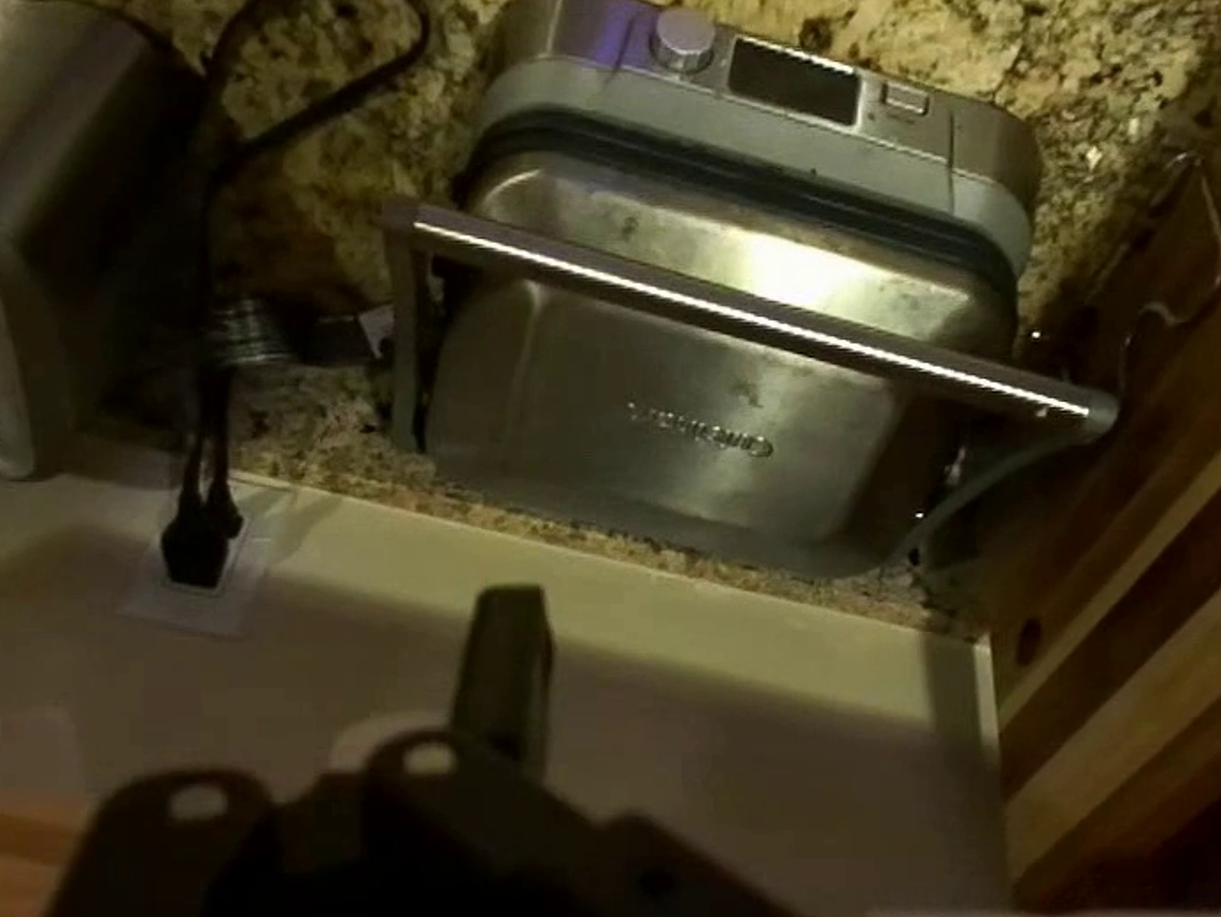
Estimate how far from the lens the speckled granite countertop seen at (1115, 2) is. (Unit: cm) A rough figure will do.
64 cm.
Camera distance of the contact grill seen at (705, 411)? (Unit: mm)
670 mm.
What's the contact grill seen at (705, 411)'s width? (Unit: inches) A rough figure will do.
12 in.
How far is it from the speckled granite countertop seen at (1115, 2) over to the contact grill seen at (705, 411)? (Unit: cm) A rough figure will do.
29 cm.
